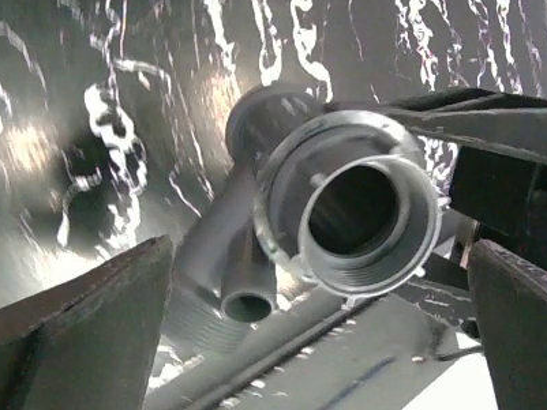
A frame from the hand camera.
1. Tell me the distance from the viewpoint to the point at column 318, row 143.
Depth: 18cm.
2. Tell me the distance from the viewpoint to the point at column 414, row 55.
Depth: 49cm.
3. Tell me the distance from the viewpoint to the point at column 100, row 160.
Depth: 35cm.
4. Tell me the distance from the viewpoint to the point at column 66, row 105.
Depth: 33cm.
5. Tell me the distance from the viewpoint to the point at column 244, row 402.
Depth: 42cm.
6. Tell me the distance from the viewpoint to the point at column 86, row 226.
Depth: 35cm.
